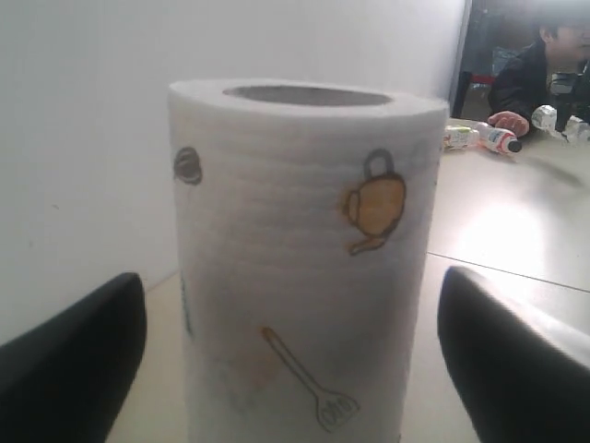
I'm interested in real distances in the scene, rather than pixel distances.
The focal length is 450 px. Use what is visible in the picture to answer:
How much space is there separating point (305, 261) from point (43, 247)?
308mm

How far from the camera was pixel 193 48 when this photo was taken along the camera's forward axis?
1.515ft

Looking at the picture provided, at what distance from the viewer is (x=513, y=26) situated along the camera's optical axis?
2234 mm

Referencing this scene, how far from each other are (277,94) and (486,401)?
105 mm

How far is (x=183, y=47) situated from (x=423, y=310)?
0.363 meters

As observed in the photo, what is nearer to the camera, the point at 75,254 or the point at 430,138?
the point at 430,138

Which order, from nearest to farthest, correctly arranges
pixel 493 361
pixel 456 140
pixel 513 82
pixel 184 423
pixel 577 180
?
1. pixel 493 361
2. pixel 184 423
3. pixel 577 180
4. pixel 456 140
5. pixel 513 82

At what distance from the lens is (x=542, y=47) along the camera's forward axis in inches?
66.66

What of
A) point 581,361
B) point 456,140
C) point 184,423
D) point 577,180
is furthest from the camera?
point 456,140

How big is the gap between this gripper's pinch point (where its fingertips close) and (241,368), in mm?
24

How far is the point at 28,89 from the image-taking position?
0.315 m

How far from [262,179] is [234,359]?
5.4 cm

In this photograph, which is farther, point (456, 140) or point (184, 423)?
point (456, 140)

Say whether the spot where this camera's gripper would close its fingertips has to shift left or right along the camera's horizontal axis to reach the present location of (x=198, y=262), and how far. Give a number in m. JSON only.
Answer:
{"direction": "left", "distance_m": 0.028}

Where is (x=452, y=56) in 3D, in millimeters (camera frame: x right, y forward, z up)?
(743, 2135, 673)

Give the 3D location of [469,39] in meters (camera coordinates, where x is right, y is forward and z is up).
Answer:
(0.906, 2.348, 0.829)

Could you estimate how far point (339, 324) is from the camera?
0.395 feet

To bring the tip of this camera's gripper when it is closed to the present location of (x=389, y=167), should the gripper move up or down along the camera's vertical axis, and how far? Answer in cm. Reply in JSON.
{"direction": "up", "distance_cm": 4.0}

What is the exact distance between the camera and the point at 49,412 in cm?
7.5

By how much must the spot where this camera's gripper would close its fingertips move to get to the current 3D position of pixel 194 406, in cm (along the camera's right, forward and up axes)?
(-3.4, 2.9, -3.5)

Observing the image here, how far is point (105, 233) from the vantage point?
1.328 feet

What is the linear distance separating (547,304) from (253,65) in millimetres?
441

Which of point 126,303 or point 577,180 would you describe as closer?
point 126,303

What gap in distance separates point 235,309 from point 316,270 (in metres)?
0.026

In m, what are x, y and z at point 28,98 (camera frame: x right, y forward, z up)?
(-0.183, 0.316, 0.071)

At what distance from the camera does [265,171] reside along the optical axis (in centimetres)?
10.6

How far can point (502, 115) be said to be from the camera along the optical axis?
1.346 metres
